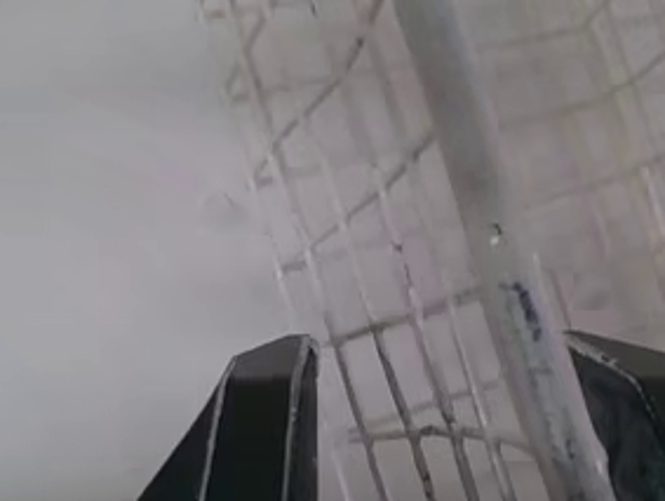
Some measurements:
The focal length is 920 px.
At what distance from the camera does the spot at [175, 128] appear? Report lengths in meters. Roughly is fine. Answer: 0.17 m
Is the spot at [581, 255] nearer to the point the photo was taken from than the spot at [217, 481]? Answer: no
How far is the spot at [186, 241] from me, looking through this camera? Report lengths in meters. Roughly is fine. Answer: 0.16 m
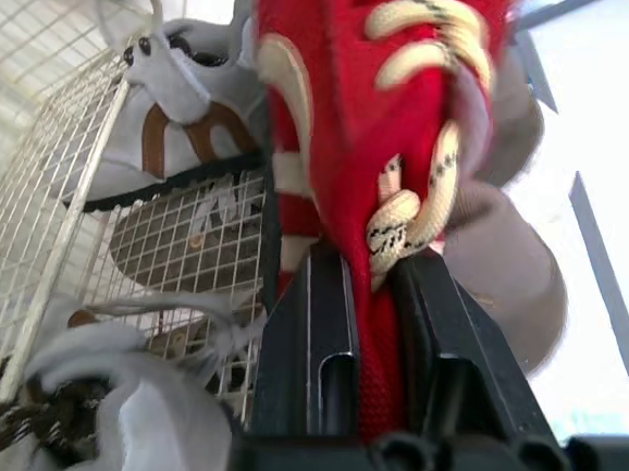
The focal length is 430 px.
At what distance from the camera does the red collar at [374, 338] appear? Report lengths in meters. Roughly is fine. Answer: 0.07 m
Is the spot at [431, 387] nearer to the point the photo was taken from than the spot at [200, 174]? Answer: yes
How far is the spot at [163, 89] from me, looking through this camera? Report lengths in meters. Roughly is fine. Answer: 0.20 m
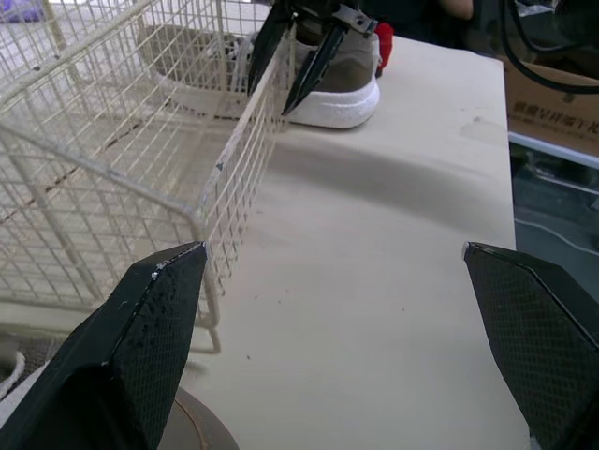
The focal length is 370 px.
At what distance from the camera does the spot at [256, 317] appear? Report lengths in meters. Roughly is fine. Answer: 0.23 m
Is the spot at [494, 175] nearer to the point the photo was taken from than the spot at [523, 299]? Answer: no
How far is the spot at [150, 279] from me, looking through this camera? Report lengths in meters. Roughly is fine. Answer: 0.07 m
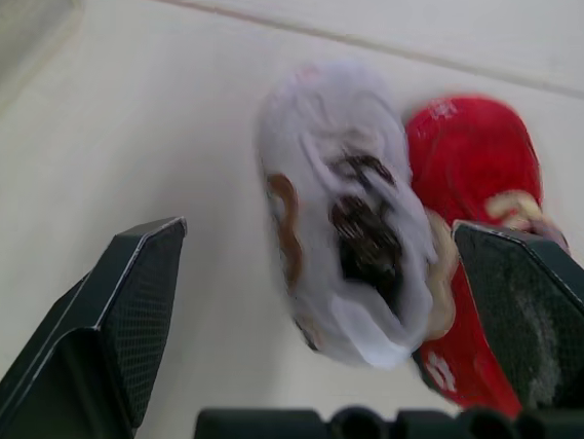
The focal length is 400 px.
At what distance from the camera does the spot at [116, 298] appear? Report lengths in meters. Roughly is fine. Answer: 0.06 m
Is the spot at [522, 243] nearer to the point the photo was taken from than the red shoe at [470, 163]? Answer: yes
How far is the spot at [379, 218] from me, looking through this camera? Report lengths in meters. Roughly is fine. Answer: 0.13 m
